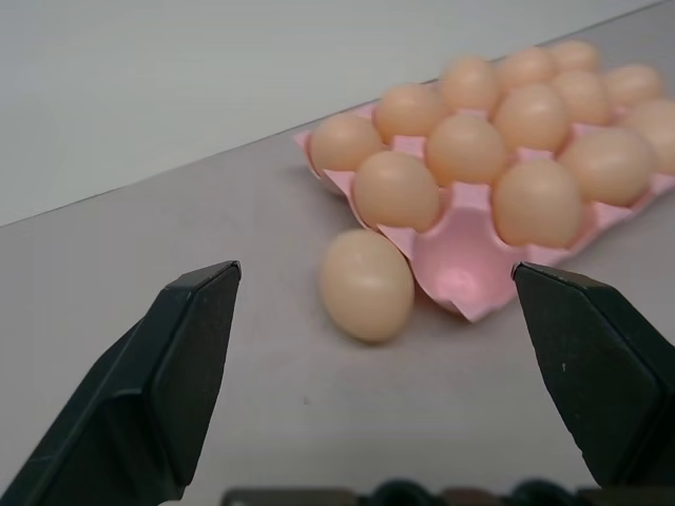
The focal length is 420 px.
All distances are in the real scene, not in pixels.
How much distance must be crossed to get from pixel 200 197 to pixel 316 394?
13.7cm

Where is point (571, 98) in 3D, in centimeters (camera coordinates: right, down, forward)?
(13.3, -9.0, 23.4)

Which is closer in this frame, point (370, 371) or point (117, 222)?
point (370, 371)

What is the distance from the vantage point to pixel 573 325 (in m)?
0.08

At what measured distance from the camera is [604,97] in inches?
9.33

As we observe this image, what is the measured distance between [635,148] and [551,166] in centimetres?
4.5

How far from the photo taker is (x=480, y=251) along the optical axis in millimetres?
193

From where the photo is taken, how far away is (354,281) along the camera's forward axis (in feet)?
0.54

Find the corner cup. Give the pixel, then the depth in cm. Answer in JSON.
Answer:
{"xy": [468, 259], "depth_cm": 19.4}

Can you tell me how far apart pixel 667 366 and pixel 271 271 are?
0.17 metres

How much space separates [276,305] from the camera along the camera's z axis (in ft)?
0.63

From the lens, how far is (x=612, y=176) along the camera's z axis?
0.19 m

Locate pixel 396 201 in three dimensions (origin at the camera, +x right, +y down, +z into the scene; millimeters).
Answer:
(26, -24, 184)

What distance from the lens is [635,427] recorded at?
64mm

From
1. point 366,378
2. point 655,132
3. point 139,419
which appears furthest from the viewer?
point 655,132

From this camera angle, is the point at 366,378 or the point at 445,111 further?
the point at 445,111

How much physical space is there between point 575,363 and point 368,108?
198mm

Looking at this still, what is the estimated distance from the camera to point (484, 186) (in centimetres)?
19.6

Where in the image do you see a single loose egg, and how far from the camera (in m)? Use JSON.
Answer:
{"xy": [366, 285], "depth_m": 0.163}
